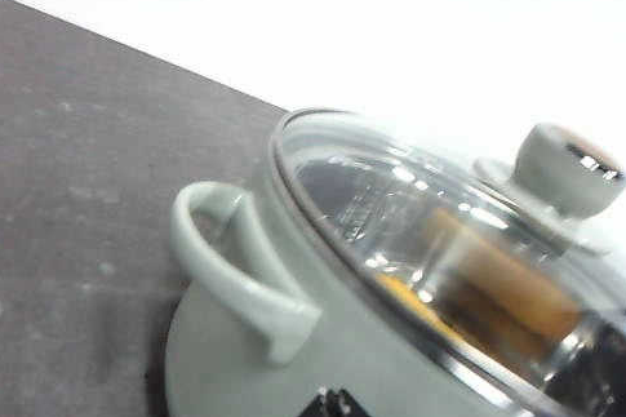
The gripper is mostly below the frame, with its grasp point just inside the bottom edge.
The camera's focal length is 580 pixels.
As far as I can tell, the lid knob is 23.2 centimeters from the camera.
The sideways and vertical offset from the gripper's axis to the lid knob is 9.4 centimeters right and 3.3 centimeters up.
